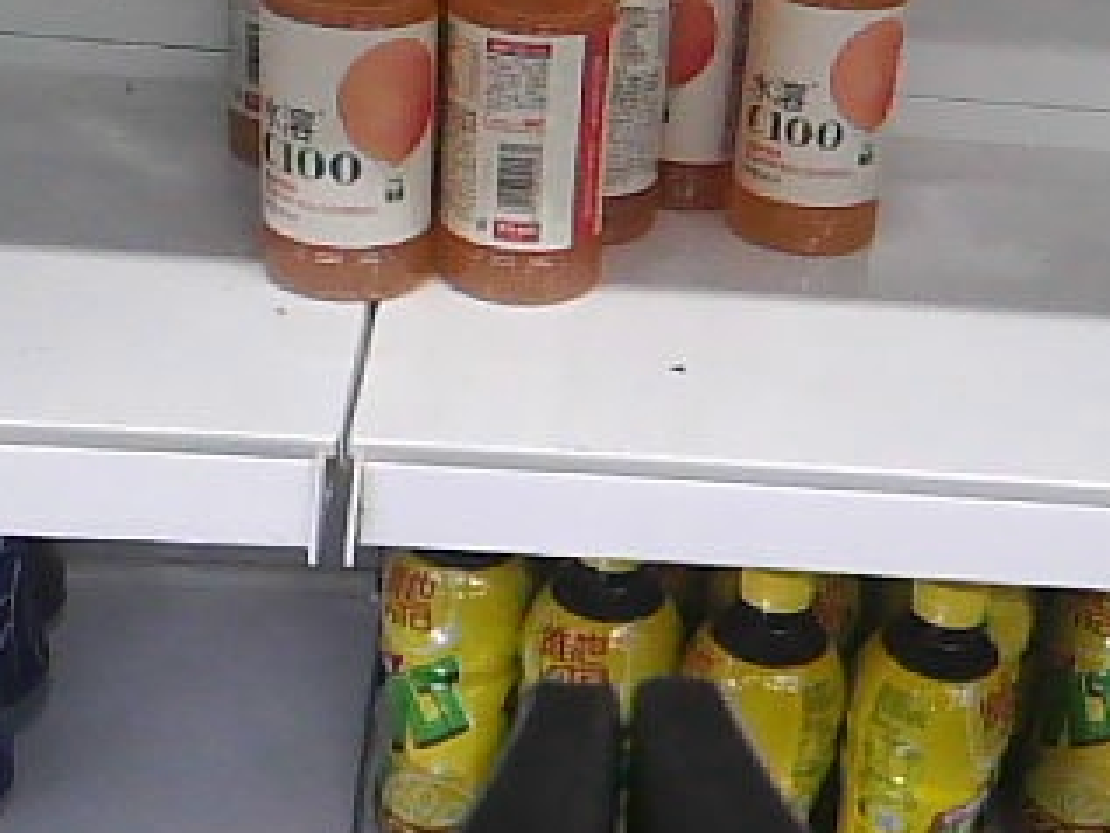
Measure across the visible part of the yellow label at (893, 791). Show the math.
Physical size ≈ 5.4 cm
Edges: (845, 780), (978, 811)
Size in pixels = √((978 − 845)² + (811 − 780)²) = 137 px
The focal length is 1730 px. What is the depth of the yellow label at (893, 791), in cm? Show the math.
Depth = focal length × physical size ÷ size in pixels = 1730 × 5.4 ÷ 137 = 68.2 cm
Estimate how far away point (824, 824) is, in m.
0.744
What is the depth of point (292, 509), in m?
0.550
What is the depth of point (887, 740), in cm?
69.4
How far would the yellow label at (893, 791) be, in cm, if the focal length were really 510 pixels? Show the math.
Depth = focal length × physical size ÷ size in pixels = 510 × 5.4 ÷ 137 = 20.1 cm
